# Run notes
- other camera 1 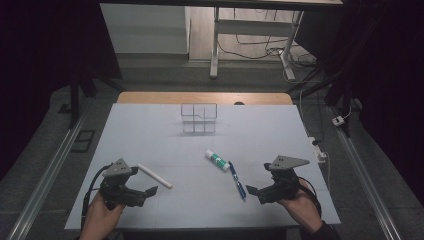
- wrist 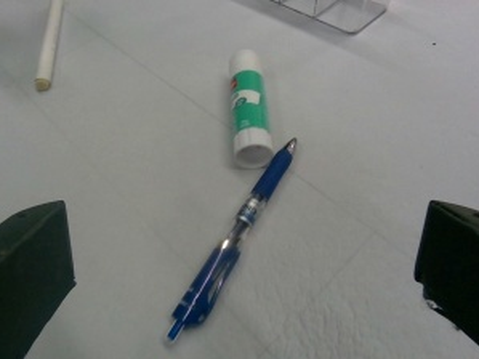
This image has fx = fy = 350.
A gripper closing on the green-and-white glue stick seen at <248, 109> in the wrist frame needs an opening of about 2.4 centimeters.
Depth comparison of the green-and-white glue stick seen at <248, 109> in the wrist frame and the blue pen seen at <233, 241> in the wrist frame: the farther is the green-and-white glue stick.
